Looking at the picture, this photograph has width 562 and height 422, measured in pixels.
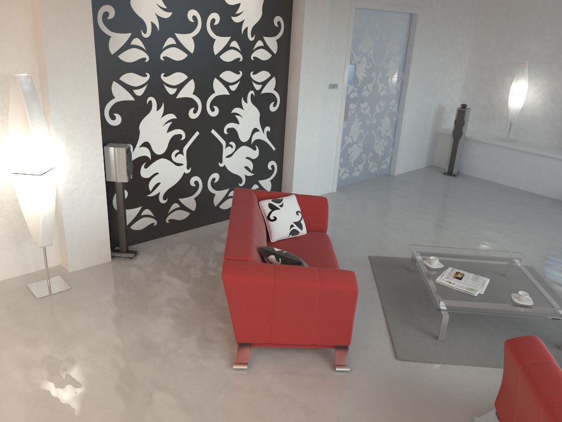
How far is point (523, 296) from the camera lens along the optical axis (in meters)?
3.81

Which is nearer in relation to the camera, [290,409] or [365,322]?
[290,409]

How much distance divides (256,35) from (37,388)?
397 cm

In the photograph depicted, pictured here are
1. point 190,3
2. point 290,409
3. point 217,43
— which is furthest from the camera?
point 217,43

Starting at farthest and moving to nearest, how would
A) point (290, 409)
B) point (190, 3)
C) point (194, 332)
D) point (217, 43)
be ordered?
point (217, 43), point (190, 3), point (194, 332), point (290, 409)

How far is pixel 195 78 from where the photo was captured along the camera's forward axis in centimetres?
495

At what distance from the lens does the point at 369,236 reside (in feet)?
18.5

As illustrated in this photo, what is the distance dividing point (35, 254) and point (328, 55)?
160 inches

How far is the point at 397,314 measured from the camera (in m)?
4.10

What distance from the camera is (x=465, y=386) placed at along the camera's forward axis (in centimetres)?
334

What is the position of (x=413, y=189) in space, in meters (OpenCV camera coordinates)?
(2.00, -0.32, 7.35)

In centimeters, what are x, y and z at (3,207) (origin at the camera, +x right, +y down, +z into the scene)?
(-233, -3, 410)

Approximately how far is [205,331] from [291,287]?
0.94 metres

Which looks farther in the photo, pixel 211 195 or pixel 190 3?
pixel 211 195

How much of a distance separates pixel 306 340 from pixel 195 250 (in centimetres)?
198

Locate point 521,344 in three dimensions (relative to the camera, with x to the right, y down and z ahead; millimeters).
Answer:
(1334, 739, 2704)

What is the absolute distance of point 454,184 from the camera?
7.72 m

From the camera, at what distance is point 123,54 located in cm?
438

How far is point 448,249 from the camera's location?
15.5 feet

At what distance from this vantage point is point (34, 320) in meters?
3.75

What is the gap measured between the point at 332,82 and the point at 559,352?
13.3 ft

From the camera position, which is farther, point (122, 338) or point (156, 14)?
point (156, 14)

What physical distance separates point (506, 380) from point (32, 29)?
4.18 m
